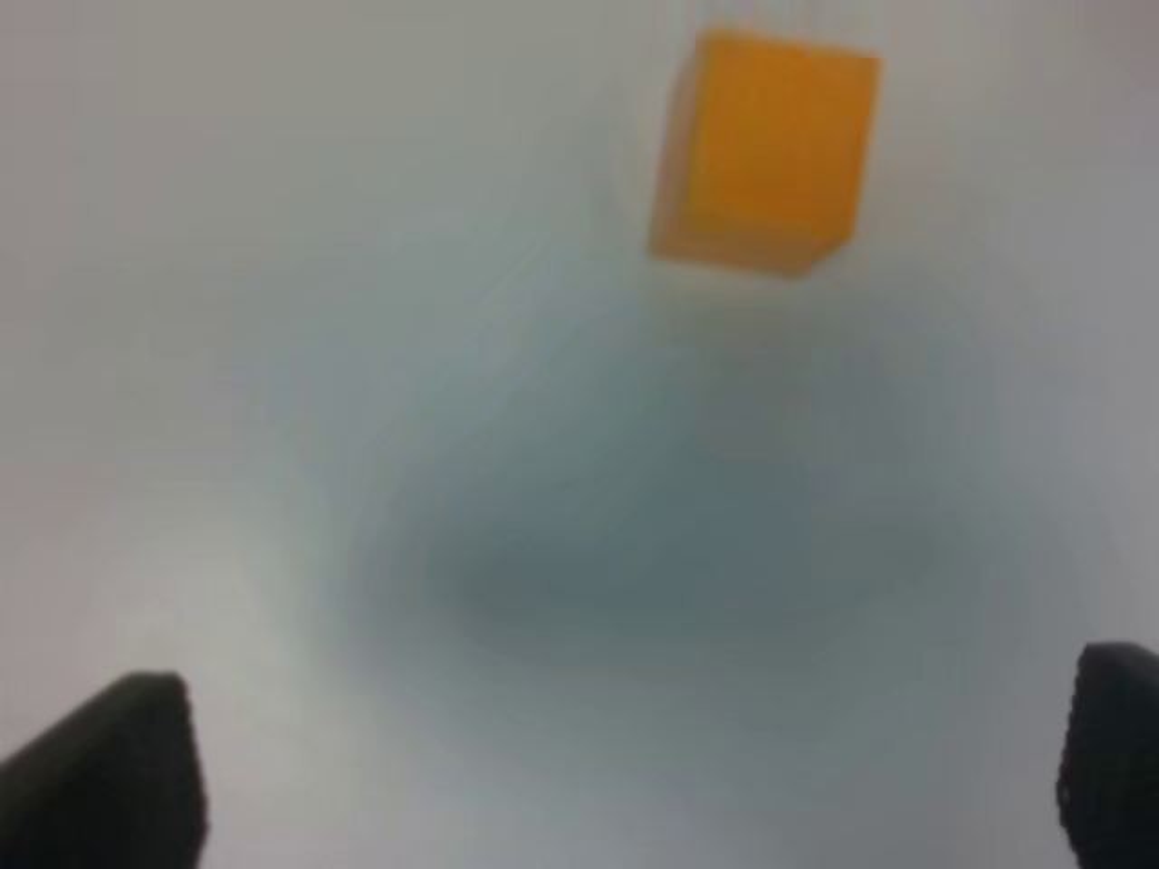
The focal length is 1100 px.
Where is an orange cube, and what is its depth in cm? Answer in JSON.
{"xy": [765, 154], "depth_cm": 23.4}
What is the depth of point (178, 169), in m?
0.263
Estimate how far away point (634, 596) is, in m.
0.269
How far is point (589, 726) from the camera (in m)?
0.267
